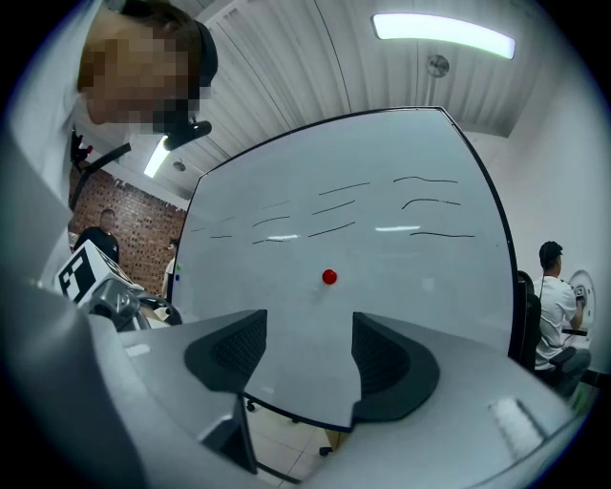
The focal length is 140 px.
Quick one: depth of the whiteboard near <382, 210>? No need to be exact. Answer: Around 297 mm.
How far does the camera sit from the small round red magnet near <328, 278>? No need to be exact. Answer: Around 294 mm.
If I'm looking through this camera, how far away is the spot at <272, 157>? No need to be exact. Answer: Around 502 mm.
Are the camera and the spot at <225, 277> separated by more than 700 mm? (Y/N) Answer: N.
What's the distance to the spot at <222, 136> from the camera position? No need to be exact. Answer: Around 1624 mm.
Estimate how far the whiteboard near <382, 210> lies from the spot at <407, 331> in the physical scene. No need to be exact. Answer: Around 291 mm.
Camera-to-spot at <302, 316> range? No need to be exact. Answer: Around 297 mm.
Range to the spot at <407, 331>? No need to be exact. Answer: Around 59 mm.
